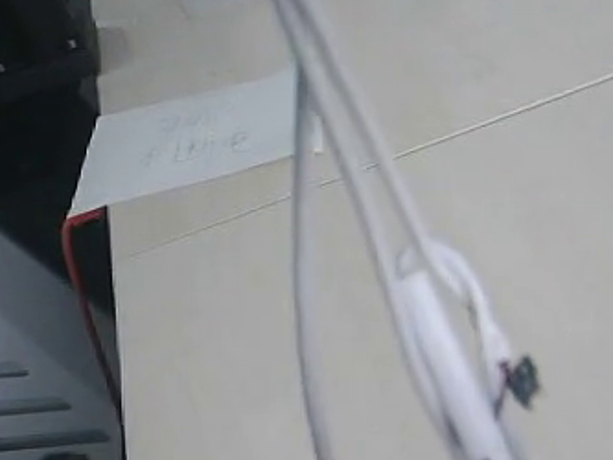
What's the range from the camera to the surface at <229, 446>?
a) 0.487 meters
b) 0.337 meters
a
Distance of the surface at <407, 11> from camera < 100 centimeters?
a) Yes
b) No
a
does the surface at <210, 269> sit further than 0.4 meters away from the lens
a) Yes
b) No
a
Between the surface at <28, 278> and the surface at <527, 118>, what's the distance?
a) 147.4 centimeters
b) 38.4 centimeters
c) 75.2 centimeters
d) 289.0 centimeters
c
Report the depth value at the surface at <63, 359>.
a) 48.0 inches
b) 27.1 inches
a
